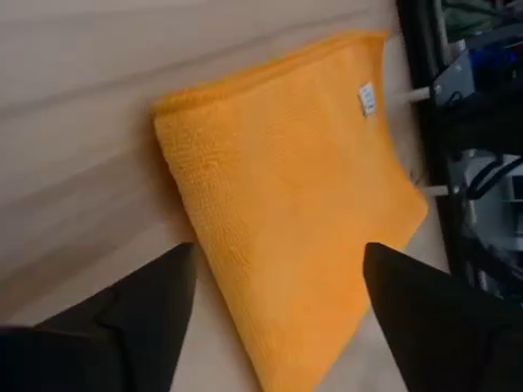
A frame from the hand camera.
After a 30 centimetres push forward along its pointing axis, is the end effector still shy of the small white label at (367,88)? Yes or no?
No.

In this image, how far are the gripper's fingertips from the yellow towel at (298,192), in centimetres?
7.6 centimetres.

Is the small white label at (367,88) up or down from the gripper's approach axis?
Up.

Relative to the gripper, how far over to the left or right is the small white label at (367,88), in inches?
Right by 2.8 inches.

